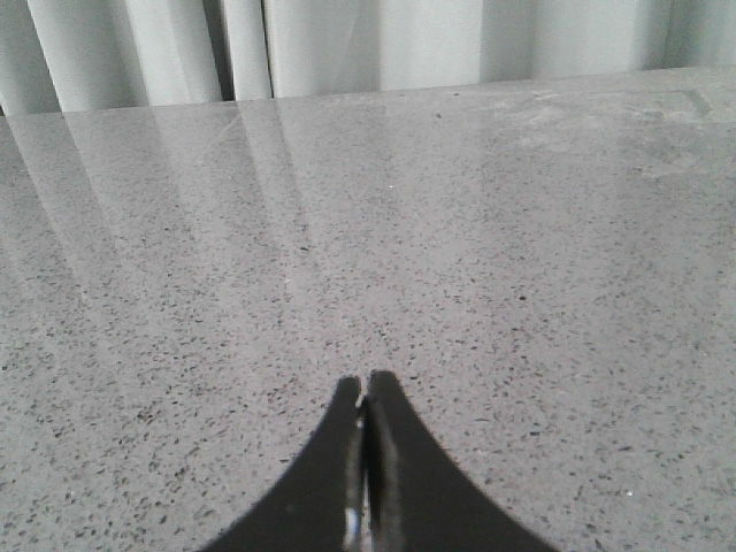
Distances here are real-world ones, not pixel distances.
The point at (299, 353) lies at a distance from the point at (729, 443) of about 158 mm.
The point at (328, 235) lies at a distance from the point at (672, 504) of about 221 mm.
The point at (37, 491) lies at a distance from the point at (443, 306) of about 173 mm.
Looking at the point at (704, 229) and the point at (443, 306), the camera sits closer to the point at (443, 306).
